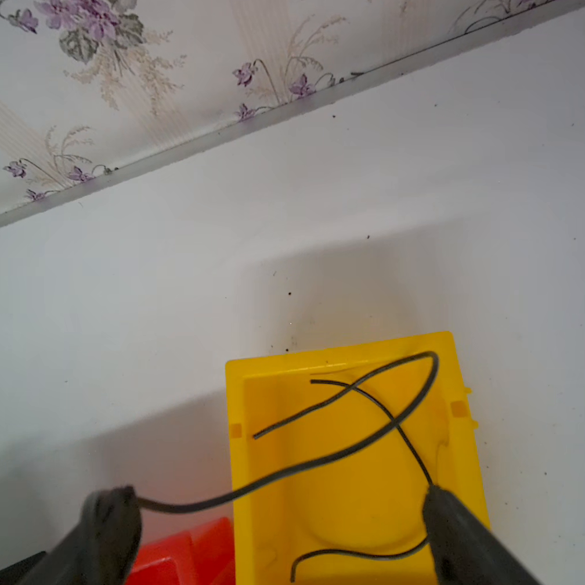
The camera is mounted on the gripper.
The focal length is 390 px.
the yellow bin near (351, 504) distance along gripper axis (cm): 10.6
end effector lateral offset to the yellow bin (cm; count right as positive): 5.0
